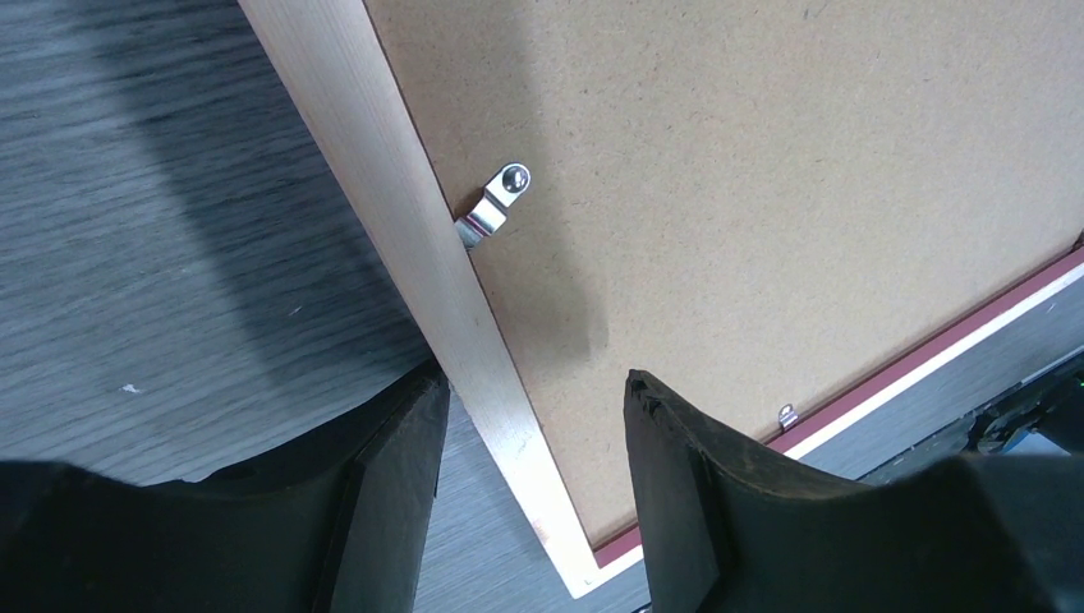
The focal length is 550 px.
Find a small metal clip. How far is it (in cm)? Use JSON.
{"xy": [476, 226], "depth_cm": 12.6}
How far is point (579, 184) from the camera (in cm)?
13.3
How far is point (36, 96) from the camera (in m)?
0.082
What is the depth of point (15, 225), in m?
0.091
